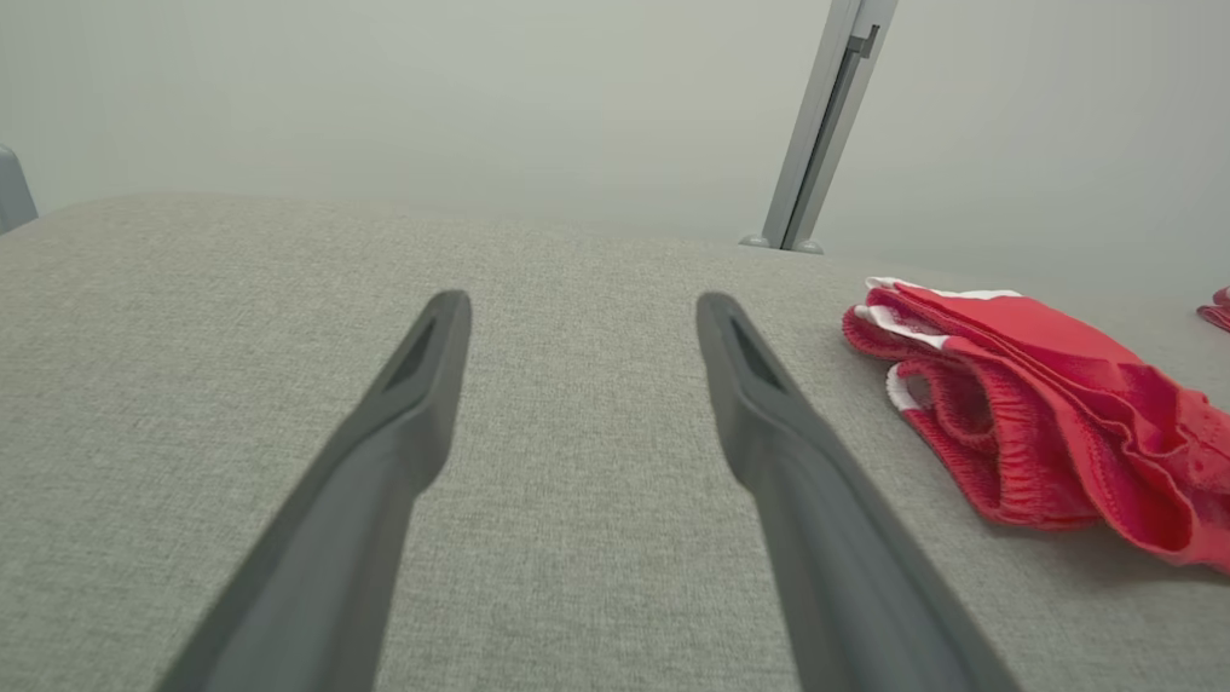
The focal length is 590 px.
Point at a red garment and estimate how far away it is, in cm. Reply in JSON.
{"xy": [1072, 439], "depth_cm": 20.8}
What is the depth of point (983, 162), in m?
0.704
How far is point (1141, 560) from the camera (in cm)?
22.3
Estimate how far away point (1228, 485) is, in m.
0.195
